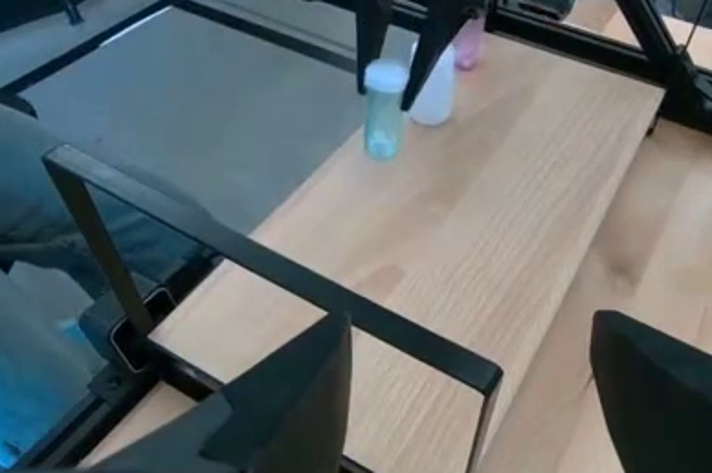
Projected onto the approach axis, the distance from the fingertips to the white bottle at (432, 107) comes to fifteen inches.
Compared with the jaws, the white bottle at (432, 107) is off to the left.
